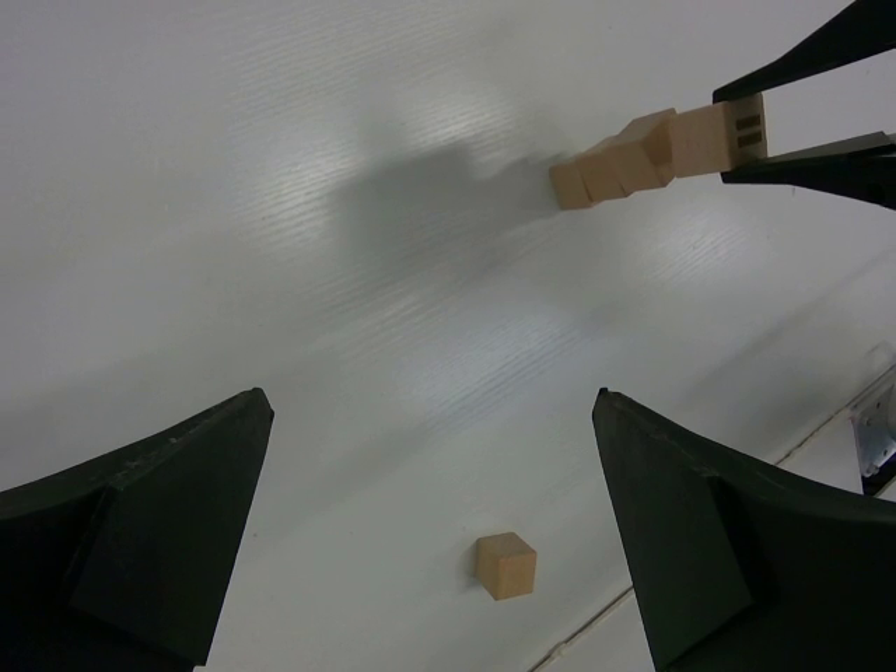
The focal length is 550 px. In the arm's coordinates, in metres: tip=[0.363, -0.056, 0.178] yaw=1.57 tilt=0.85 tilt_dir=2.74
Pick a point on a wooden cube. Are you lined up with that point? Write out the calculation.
Wooden cube: pixel (506, 559)
Spot straight below the gripper: (314, 341)
Error right in the picture ≈ 0.113 m
Error up in the picture ≈ -0.147 m
Picture right, in the arm's axes = (cos(yaw), sin(yaw)) = (cos(1.57), sin(1.57)) = (0.001, 1.000)
Picture up, in the arm's axes = (-sin(yaw), cos(yaw)) = (-1.000, 0.001)
Move = error right × picture right + error up × picture up = 0.113 × (0.001, 1.000) + (-0.147) × (-1.000, 0.001) = (0.147, 0.113) m
New position = tip + move = (0.363, -0.056) + (0.147, 0.113) = (0.510, 0.057) m
Length of the move = √(0.147² + 0.113²) = 0.185 m
Lined up (within 0.02 m)? 0.185 ≥ 0.02, so no
